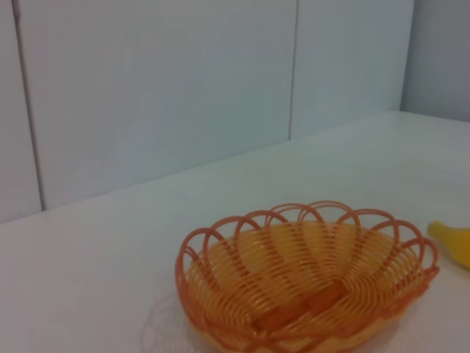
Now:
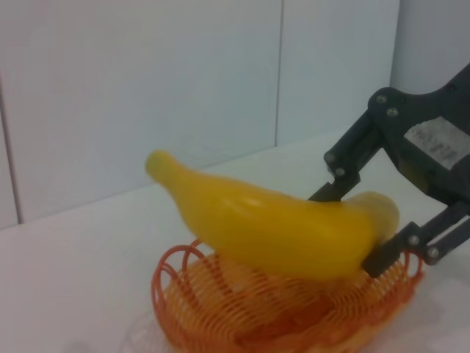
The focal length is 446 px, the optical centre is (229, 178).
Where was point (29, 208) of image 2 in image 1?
[51, 196]
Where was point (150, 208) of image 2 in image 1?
[168, 198]
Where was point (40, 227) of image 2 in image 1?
[62, 214]
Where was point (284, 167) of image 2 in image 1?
[297, 160]
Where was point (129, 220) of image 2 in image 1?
[147, 209]
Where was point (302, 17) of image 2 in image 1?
[318, 11]
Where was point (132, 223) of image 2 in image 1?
[150, 212]
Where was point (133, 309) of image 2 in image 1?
[154, 292]
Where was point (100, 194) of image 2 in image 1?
[119, 184]
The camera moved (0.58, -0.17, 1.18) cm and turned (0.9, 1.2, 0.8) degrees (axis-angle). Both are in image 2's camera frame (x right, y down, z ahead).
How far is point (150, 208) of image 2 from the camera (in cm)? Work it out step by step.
Same point in image 1: (168, 198)
Lens distortion: small
With the camera's turn undone = (168, 198) rotated by (-0.9, -1.2, -0.8) degrees = (159, 206)
Shift in x = 159 - 150 = 9 px, too small to triangulate
Estimated depth ~ 46.5 cm
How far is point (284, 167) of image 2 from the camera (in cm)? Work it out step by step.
Same point in image 1: (297, 160)
Lens distortion: small
With the camera's turn undone = (297, 160) rotated by (-0.9, -1.2, -0.8) degrees = (287, 166)
Shift in x = 287 - 284 = 3 px, too small to triangulate
Estimated depth ~ 59.4 cm
